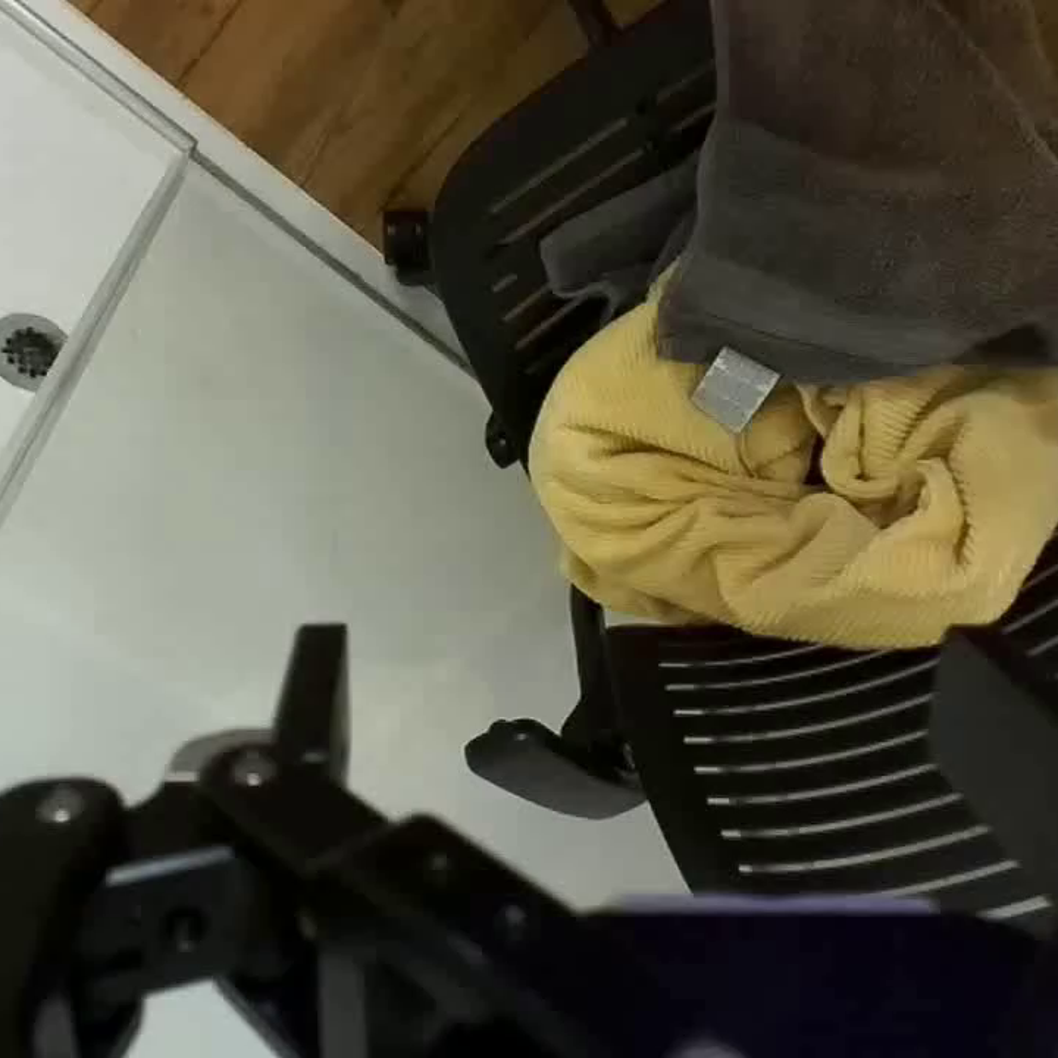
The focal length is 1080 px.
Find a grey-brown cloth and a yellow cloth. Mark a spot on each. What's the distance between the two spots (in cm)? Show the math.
Grey-brown cloth: at (873, 221), depth ≈ 72.8 cm
Yellow cloth: at (770, 545), depth ≈ 85.1 cm
Difference across the image ≈ 22.3 cm
Depth difference = 85.1 - 72.8 = 12.3 cm
Total distance = √(difference across the image² + depth difference²) = √(22.3² + 12.3²) = 25.5 cm
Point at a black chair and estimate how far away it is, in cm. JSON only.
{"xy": [800, 781], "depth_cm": 79.9}
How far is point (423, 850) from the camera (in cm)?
9.6
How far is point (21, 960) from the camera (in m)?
0.087
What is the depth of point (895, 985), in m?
0.090
